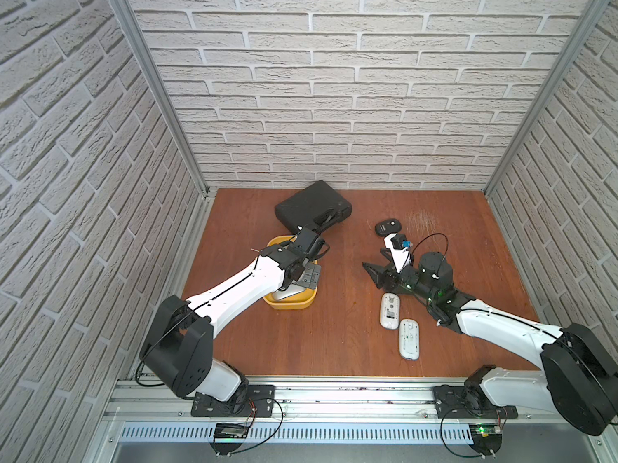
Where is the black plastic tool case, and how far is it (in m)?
(316, 207), 1.094 m
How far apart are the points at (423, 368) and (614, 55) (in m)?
0.910
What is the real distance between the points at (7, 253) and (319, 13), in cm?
83.4
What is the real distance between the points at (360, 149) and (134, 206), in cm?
75.4
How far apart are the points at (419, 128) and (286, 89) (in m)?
0.472
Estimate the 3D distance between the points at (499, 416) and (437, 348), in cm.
20.0
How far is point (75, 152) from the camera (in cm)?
62.9
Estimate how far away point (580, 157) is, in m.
0.808
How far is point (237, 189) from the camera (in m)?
1.245
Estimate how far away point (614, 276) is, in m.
0.709
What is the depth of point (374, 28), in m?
0.806
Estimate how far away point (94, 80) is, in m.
0.678
